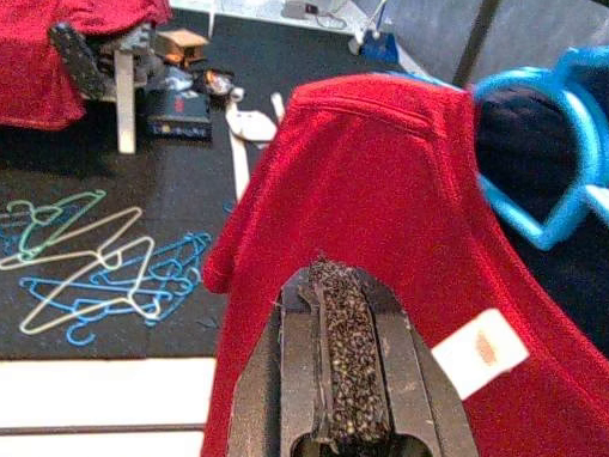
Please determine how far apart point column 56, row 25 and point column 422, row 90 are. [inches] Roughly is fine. About 41 in, straight-line.
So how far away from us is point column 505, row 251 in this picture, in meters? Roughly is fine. 0.20 m from the camera.
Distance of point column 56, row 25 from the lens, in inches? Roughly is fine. That's 40 in.
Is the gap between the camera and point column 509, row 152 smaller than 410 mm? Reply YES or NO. YES.
